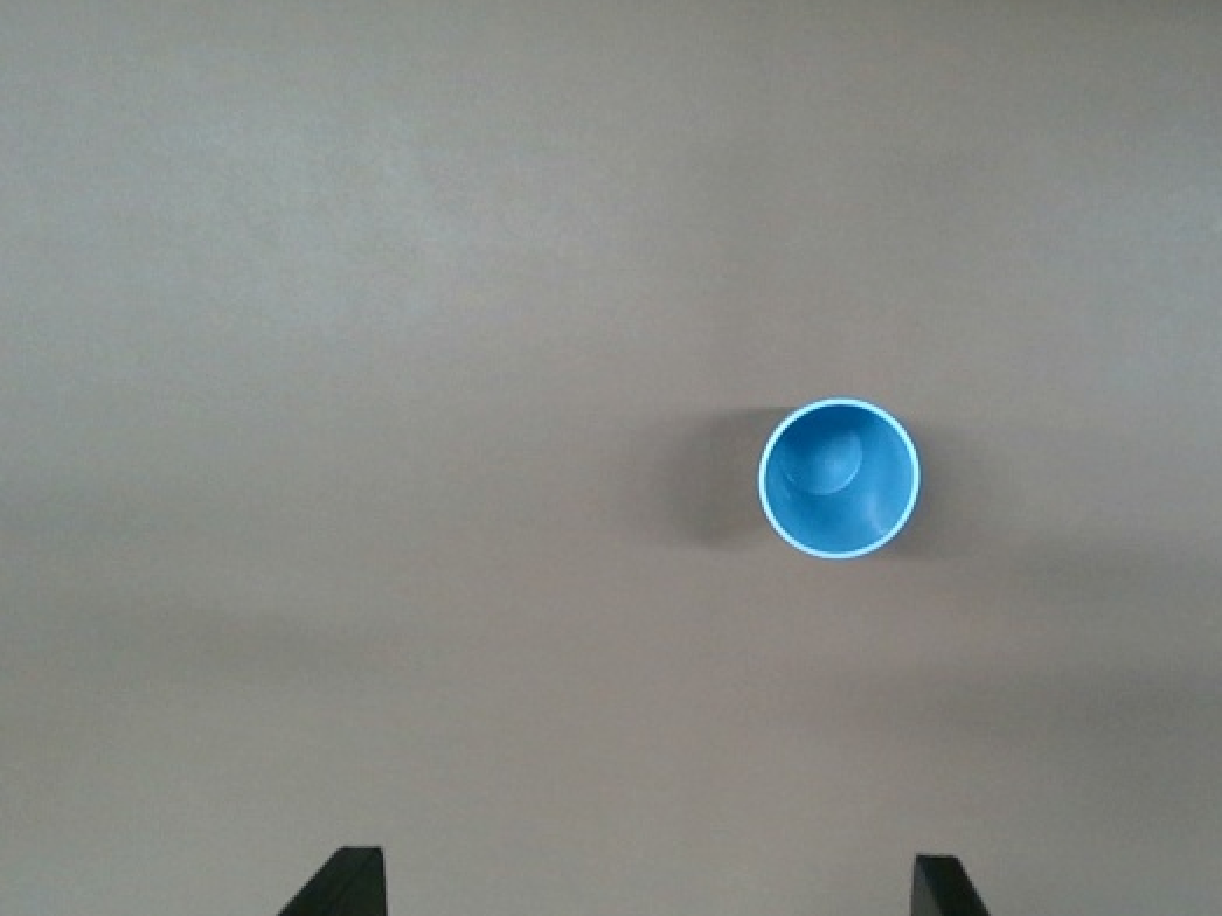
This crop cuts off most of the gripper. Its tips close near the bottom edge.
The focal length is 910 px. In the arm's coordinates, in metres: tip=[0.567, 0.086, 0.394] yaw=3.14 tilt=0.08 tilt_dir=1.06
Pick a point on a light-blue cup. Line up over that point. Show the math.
Light-blue cup: pixel (837, 475)
Spot straight below the gripper: (718, 519)
Offset right in the picture ≈ 0.072 m
Offset up in the picture ≈ 0.027 m
Picture right, in the arm's axes = (cos(yaw), sin(yaw)) = (cos(3.14), sin(3.14)) = (-1.000, 0.002)
Picture up, in the arm's axes = (-sin(yaw), cos(yaw)) = (-0.002, -1.000)
Move = offset right × picture right + offset up × picture up = 0.072 × (-1.000, 0.002) + 0.027 × (-0.002, -1.000) = (-0.072, -0.027) m
Target = tip + move = (0.567, 0.086) + (-0.072, -0.027) = (0.495, 0.059) m
Length of the move = √((-0.072)² + (-0.027)²) = 0.077 m
Lined up before moving (within 0.02 m)? 0.077 ≥ 0.02, so no
